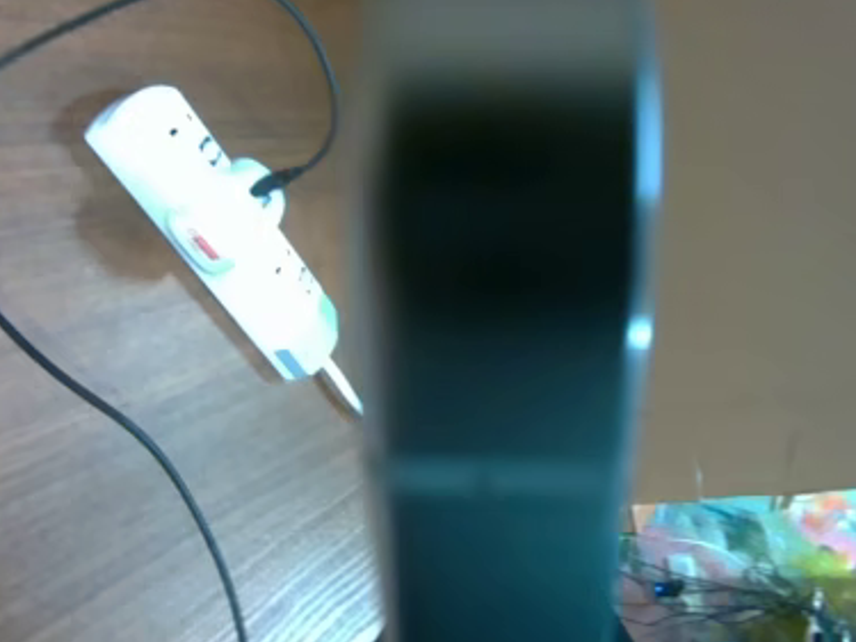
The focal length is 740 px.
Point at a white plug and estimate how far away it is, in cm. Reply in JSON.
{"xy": [151, 140], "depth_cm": 42.4}
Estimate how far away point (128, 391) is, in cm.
41.7
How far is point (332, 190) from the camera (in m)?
0.594
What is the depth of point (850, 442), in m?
0.876
